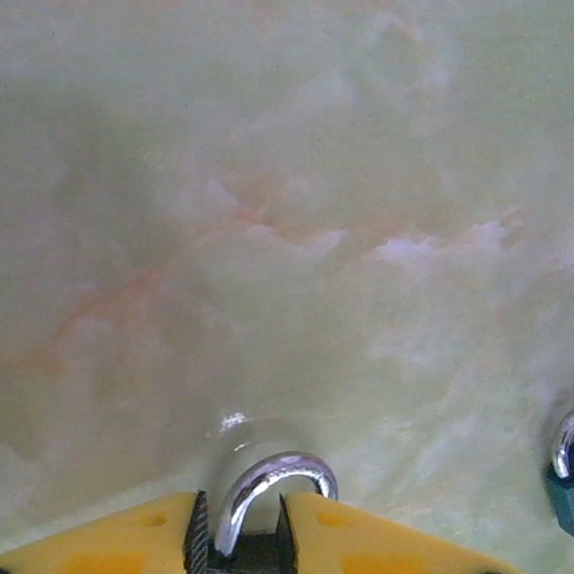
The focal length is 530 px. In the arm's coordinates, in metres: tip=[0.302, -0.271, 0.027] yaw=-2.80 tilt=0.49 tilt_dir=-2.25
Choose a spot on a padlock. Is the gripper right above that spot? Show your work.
Padlock: at (273, 463)
Going straight down, the gripper lands at: (216, 451)
Gap right in the picture ≈ 0.011 m
Gap up in the picture ≈ -0.003 m
Picture right, in the arm's axes = (cos(yaw), sin(yaw)) = (cos(-2.80), sin(-2.80)) = (-0.942, -0.335)
Picture up, in the arm's axes = (-sin(yaw), cos(yaw)) = (0.335, -0.942)
Move = gap right × picture right + gap up × picture up = 0.011 × (-0.942, -0.335) + (-0.003) × (0.335, -0.942) = (-0.011, -0.001) m
Target = tip + move = (0.302, -0.271) + (-0.011, -0.001) = (0.291, -0.272) m
Distance to move = √((-0.011)² + (-0.001)²) = 0.011 m
Lined up (within 0.02 m)? 0.011 < 0.02, so yes
